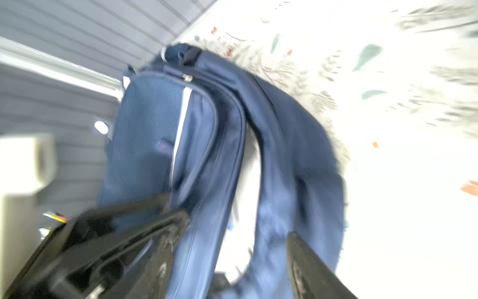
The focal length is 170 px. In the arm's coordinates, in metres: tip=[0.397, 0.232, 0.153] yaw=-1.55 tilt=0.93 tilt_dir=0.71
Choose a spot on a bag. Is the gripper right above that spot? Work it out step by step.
Bag: at (193, 102)
Where the gripper would land: (277, 221)
Error right in the picture ≈ -0.077 m
Error up in the picture ≈ 0.113 m
Picture right, in the arm's axes = (cos(yaw), sin(yaw)) = (cos(-1.55), sin(-1.55)) = (0.021, -1.000)
Picture up, in the arm's axes = (-sin(yaw), cos(yaw)) = (1.000, 0.021)
Move = error right × picture right + error up × picture up = -0.077 × (0.021, -1.000) + 0.113 × (1.000, 0.021) = (0.111, 0.079) m
Goal = tip + move = (0.397, 0.232) + (0.111, 0.079) = (0.508, 0.311) m
Distance to move = √(0.111² + 0.079²) = 0.136 m
Lined up (within 0.02 m)? 0.136 ≥ 0.02, so no
